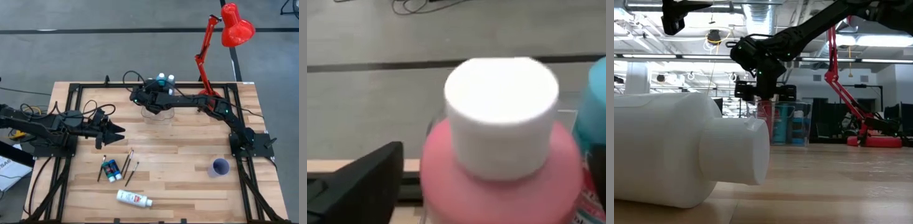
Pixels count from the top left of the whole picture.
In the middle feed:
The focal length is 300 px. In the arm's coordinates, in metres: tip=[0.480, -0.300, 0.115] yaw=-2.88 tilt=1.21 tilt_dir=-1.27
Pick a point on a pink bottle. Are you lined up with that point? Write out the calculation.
Pink bottle: at (499, 179)
Spot straight below the gripper: (498, 155)
Gap right in the image ≈ -0.001 m
Gap up in the image ≈ -0.023 m
Image right, in the arm's axes = (cos(yaw), sin(yaw)) = (cos(-2.88), sin(-2.88)) = (-0.966, -0.259)
Image up, in the arm's axes = (-sin(yaw), cos(yaw)) = (0.259, -0.966)
Move = gap right × image right + gap up × image up = -0.001 × (-0.966, -0.259) + (-0.023) × (0.259, -0.966) = (-0.005, 0.022) m
Target = tip + move = (0.480, -0.300) + (-0.005, 0.022) = (0.475, -0.278) m
Distance to move = √((-0.005)² + 0.022²) = 0.023 m
Lined up (within 0.02 m)? 0.023 ≥ 0.02, so no
